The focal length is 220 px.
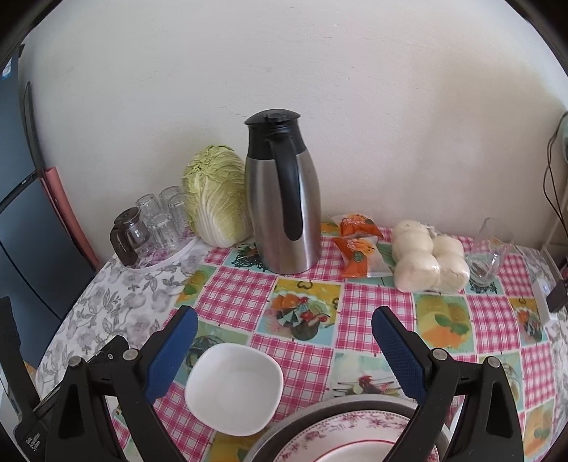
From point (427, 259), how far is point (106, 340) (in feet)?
1.981

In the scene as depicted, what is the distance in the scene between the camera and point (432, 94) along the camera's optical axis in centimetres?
30.2

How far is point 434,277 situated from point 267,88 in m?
0.468

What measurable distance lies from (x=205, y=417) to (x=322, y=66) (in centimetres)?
57.1

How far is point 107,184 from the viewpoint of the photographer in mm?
690

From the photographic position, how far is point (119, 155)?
586 mm

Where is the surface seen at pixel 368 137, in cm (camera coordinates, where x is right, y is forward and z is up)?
(17.2, 40.3, 19.4)

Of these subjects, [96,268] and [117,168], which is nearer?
[117,168]

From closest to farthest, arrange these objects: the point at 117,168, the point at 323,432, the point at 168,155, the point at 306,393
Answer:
the point at 323,432 → the point at 306,393 → the point at 168,155 → the point at 117,168

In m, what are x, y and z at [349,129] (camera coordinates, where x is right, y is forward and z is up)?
(0.133, 0.405, 0.209)

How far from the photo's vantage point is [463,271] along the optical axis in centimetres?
27.0

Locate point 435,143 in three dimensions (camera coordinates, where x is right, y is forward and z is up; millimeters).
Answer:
(315, 361, 189)

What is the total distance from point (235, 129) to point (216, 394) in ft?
1.671

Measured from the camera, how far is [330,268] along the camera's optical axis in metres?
0.402

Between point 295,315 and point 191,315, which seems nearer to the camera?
point 191,315

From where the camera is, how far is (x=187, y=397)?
180 mm

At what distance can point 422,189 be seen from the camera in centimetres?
43.0

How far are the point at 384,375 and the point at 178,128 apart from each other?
26.45 inches

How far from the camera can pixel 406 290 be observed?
0.323m

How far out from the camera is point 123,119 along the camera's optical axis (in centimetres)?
49.7

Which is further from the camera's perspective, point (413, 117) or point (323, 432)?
point (413, 117)

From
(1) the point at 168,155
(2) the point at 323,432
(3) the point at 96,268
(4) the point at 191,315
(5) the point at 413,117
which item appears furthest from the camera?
(3) the point at 96,268

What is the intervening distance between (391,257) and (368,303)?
116mm
